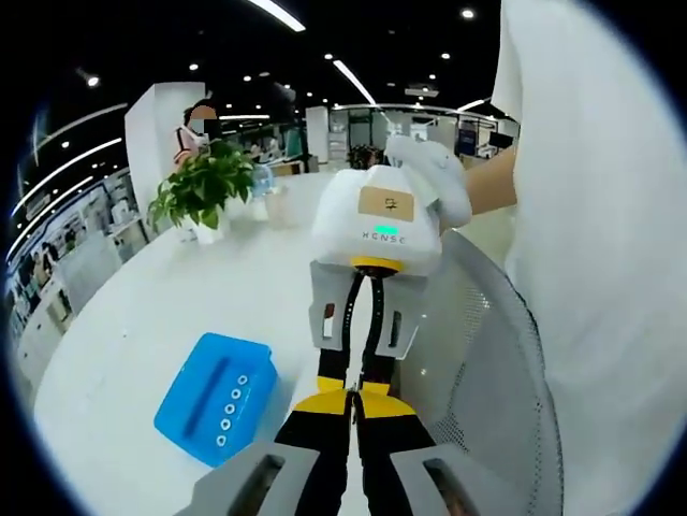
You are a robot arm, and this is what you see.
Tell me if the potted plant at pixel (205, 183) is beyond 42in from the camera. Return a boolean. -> false
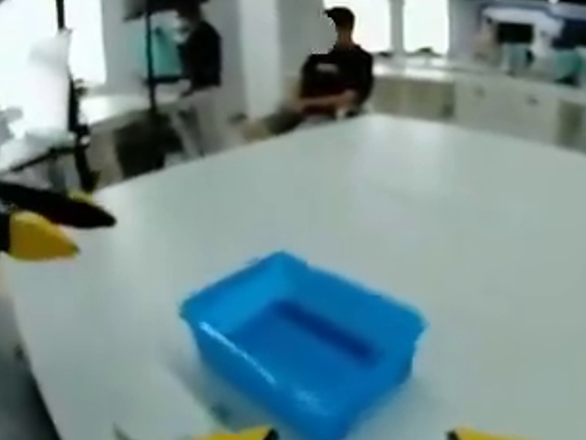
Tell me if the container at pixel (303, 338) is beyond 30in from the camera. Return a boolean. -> false
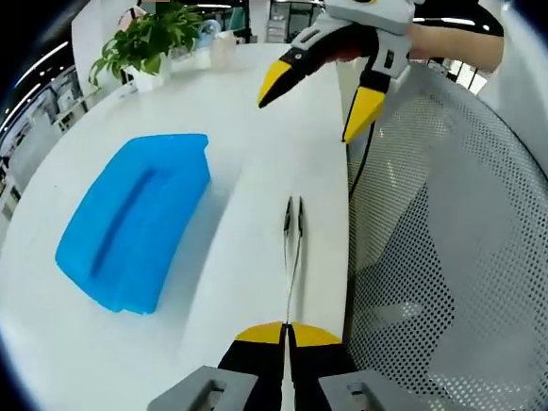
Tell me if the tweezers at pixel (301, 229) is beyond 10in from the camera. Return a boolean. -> false
